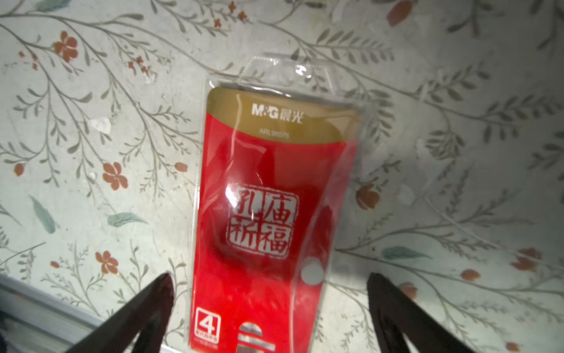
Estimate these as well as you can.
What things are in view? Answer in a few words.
Red and gold pack, floral surface, two dark gripper fingers, grey edge strip
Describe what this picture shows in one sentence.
A red pack with a gold top and white lettering lies on a pale surface with a floral and leaf pattern, with two dark gripper fingers at the bottom of the view.
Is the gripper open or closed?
The gripper is open, with its two fingers apart.
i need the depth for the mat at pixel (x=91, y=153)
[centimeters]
12.7
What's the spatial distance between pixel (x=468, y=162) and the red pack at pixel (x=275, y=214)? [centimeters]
9.5
